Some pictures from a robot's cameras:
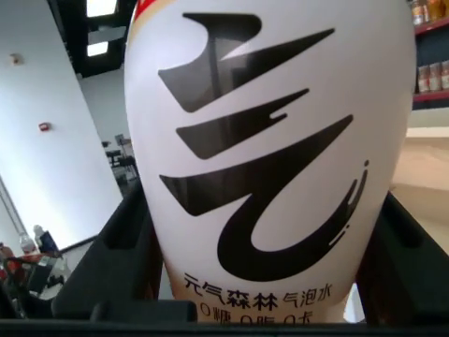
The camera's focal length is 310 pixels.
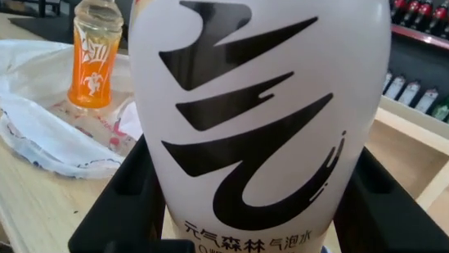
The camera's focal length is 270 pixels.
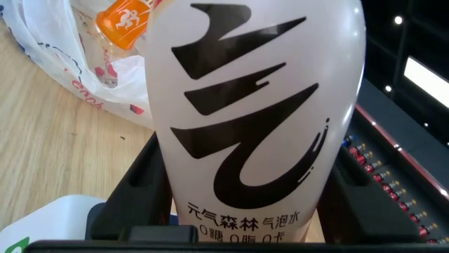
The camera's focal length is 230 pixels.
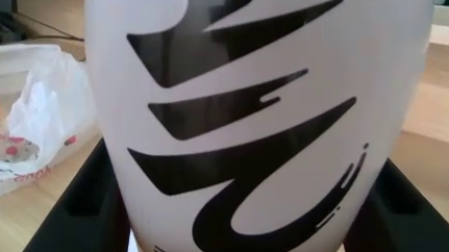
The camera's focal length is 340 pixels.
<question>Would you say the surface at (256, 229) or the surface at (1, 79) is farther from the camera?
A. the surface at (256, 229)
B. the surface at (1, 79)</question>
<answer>B</answer>
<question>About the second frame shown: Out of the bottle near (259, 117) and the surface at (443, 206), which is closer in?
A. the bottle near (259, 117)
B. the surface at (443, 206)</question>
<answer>A</answer>
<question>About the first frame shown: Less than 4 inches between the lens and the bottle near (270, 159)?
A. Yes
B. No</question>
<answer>A</answer>
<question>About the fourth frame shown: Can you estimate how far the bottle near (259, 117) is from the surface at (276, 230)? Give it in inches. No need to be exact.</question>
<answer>1 inch</answer>
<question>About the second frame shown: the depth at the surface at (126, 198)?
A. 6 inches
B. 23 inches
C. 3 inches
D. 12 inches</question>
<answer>C</answer>
